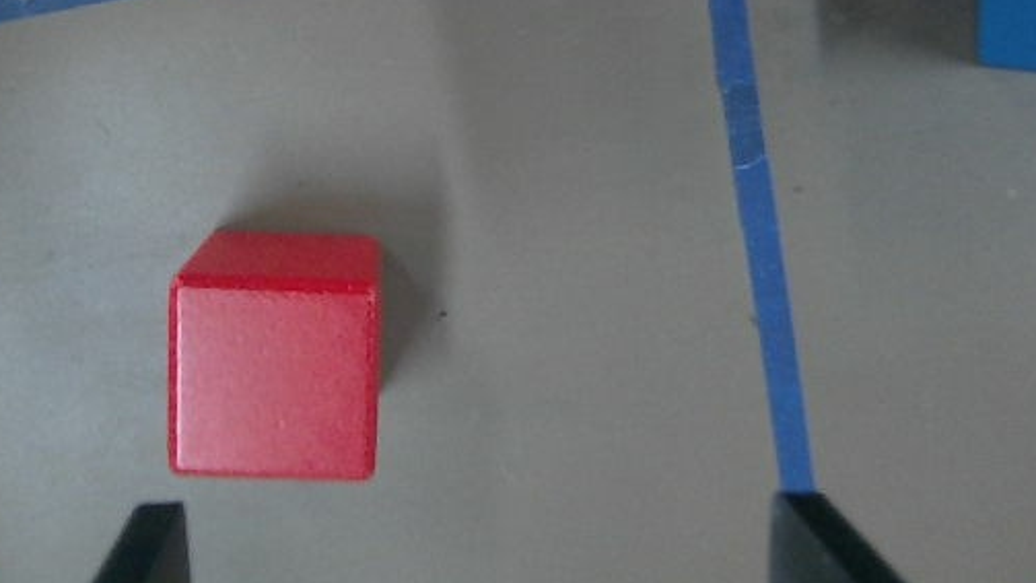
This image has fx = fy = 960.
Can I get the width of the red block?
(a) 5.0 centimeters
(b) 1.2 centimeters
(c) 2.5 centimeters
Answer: a
